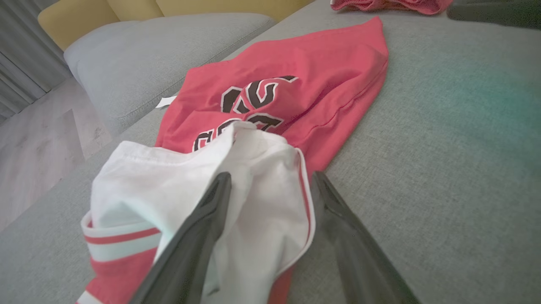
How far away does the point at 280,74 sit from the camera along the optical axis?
0.232 m

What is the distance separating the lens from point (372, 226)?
0.126 metres

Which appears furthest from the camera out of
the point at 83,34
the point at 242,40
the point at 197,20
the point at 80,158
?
the point at 83,34

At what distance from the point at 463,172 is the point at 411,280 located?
0.082 meters

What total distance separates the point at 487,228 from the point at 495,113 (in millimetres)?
102

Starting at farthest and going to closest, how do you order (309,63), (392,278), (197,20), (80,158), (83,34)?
(83,34), (80,158), (197,20), (309,63), (392,278)

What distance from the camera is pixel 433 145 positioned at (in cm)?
14.8

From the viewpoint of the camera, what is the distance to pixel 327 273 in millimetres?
116

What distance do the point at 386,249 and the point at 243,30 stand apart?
607 millimetres

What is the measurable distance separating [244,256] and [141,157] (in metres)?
0.113

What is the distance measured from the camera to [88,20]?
1789 mm

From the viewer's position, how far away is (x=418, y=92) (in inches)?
7.15

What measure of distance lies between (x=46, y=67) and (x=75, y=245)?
3.492 m

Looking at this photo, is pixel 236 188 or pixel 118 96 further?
pixel 118 96

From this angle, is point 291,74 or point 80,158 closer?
point 291,74

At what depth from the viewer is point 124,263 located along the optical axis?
0.105 meters

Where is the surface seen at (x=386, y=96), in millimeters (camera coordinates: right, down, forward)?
(106, -59, 186)

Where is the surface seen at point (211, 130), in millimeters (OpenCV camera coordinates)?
(-50, -25, 172)

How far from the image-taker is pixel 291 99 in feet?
0.543

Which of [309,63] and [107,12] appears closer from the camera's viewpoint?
[309,63]

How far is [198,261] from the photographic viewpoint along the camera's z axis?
2.67 inches

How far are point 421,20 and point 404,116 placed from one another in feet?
0.642

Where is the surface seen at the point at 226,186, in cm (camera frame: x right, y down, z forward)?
(-2.0, 1.1, 9.3)
